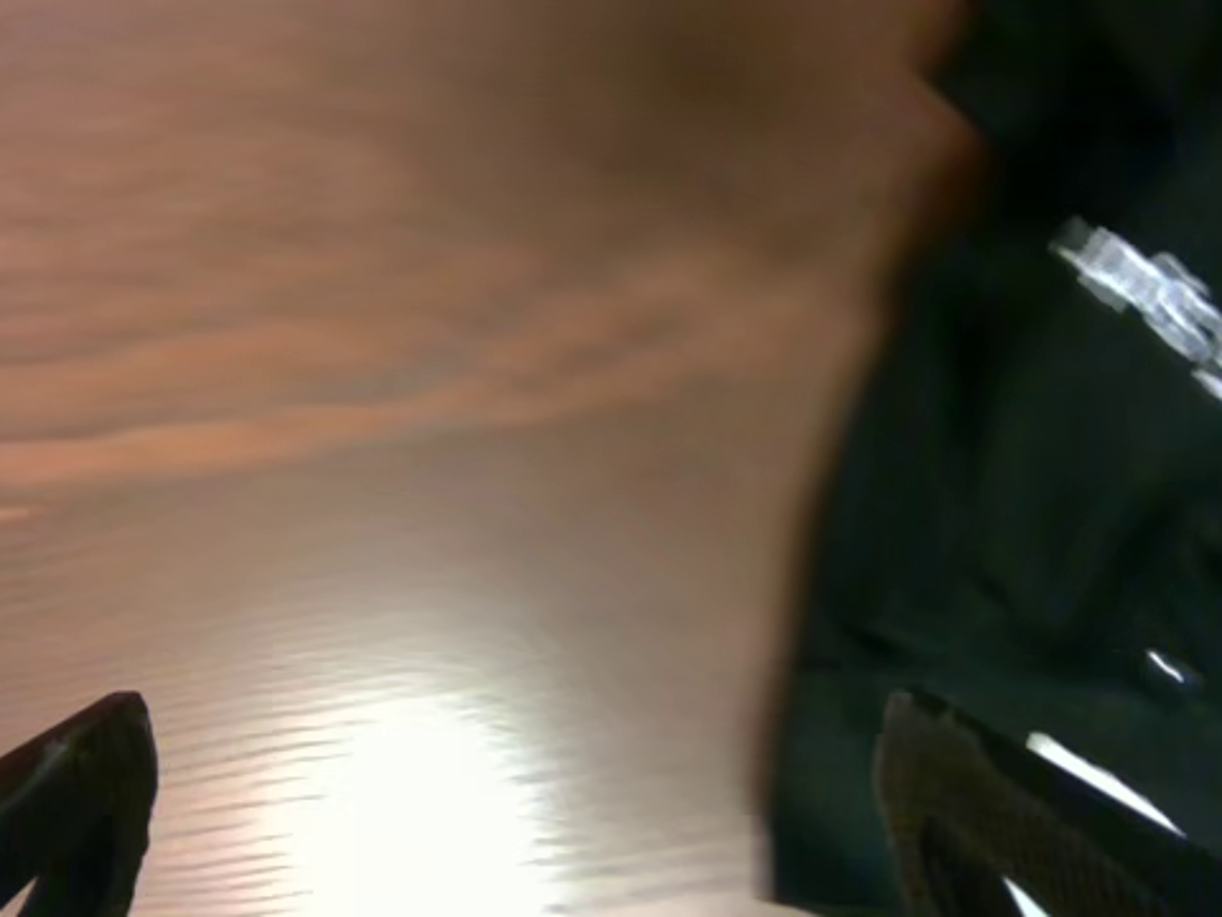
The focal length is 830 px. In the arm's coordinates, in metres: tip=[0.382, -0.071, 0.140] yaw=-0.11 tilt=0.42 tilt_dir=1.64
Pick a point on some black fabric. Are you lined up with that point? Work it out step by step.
Black fabric: pixel (1080, 520)
Where the gripper would land: (552, 568)
Gap right in the picture ≈ 0.134 m
Gap up in the picture ≈ 0.019 m
Picture right, in the arm's axes = (cos(yaw), sin(yaw)) = (cos(-0.11), sin(-0.11)) = (0.994, -0.110)
Picture up, in the arm's axes = (-sin(yaw), cos(yaw)) = (0.110, 0.994)
Move = gap right × picture right + gap up × picture up = 0.134 × (0.994, -0.110) + 0.019 × (0.110, 0.994) = (0.135, 0.004) m
Goal = tip + move = (0.382, -0.071) + (0.135, 0.004) = (0.517, -0.067) m
Distance to move = √(0.135² + 0.004²) = 0.135 m
Lined up (within 0.02 m)? 0.135 ≥ 0.02, so no
